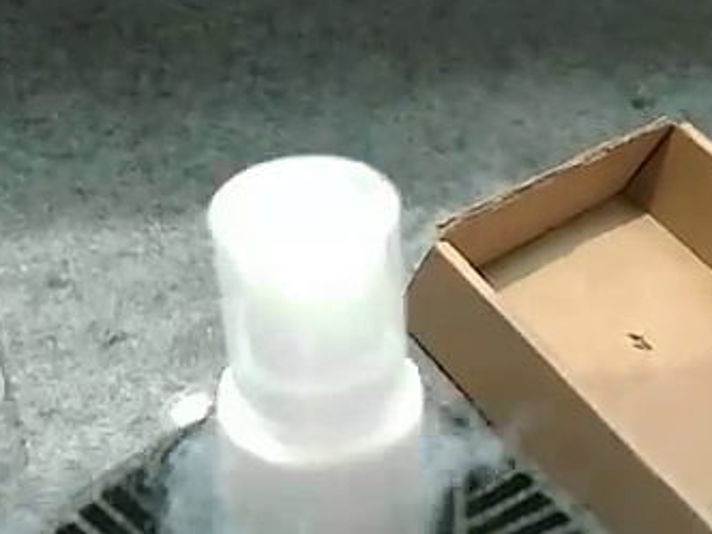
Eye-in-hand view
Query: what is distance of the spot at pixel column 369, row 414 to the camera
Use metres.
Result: It's about 0.101 metres away.
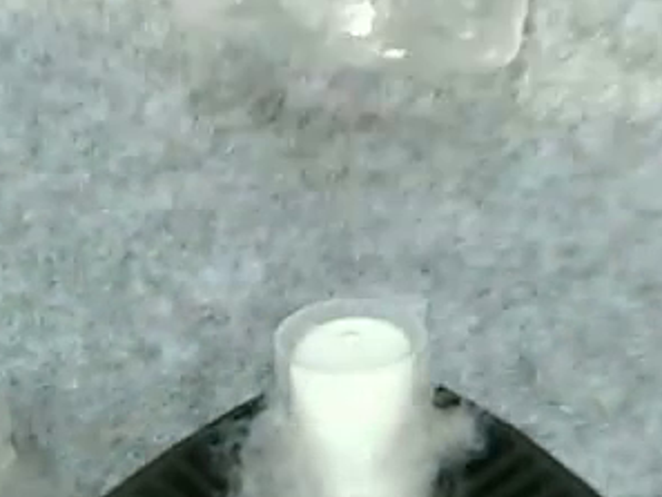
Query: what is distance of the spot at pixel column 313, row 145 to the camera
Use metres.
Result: It's about 0.150 metres away.
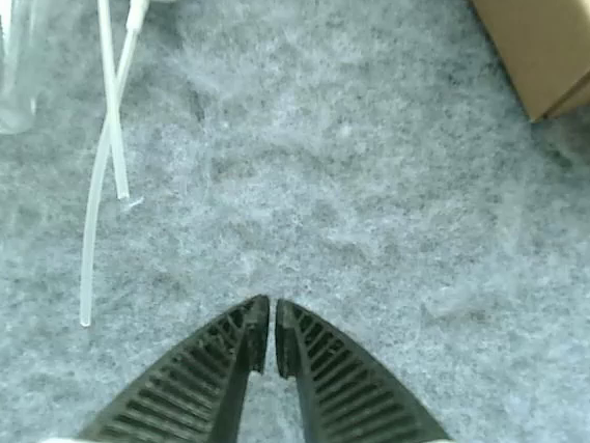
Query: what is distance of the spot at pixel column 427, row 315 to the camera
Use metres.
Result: It's about 0.134 metres away.
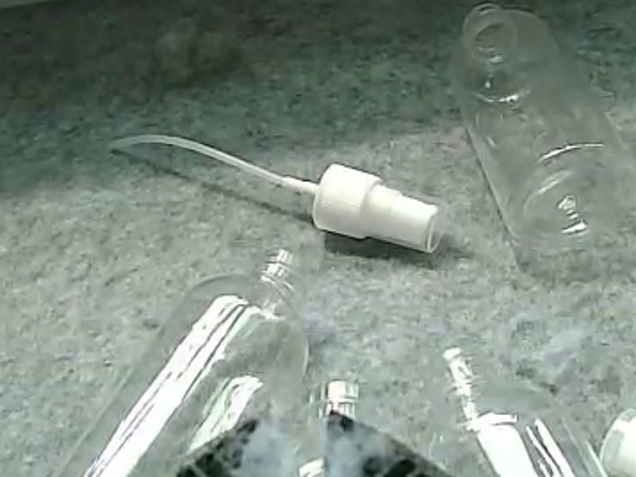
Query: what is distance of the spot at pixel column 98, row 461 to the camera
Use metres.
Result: It's about 0.183 metres away.
